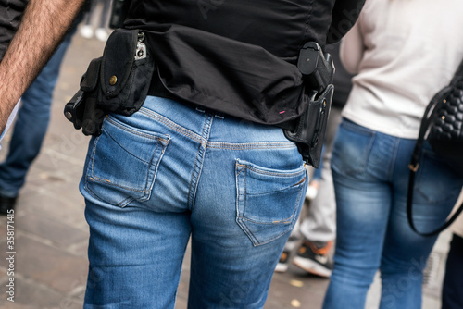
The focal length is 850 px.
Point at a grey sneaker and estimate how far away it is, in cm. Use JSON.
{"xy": [314, 258], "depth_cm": 321.5}
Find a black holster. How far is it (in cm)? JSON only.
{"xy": [316, 104], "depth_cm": 146.7}
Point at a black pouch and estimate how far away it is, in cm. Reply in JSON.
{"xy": [125, 72], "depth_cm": 138.3}
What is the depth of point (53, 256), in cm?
278.8
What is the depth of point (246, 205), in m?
1.413
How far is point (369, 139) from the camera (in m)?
2.109
